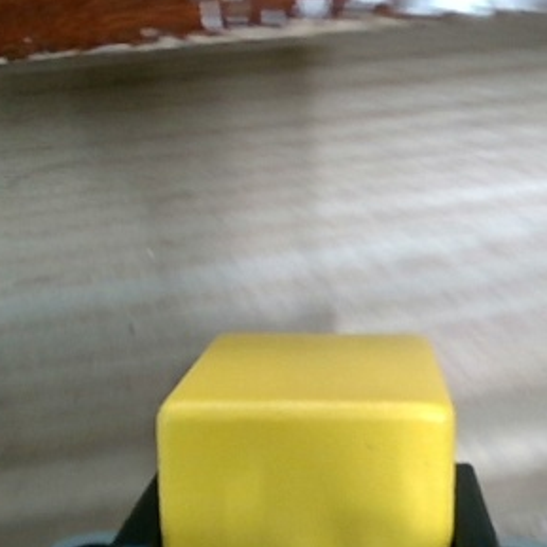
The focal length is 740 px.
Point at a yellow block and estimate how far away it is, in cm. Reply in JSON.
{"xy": [305, 445], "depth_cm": 12.6}
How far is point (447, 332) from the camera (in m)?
0.251
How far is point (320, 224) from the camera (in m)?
0.242
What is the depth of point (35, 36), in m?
0.151
